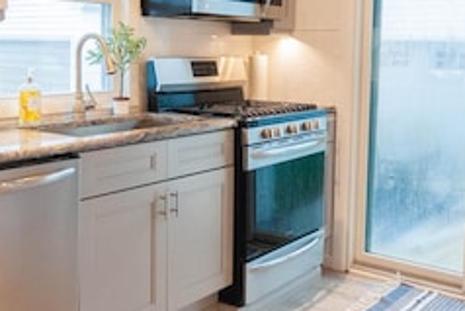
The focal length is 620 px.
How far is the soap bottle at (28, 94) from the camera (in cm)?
265.6
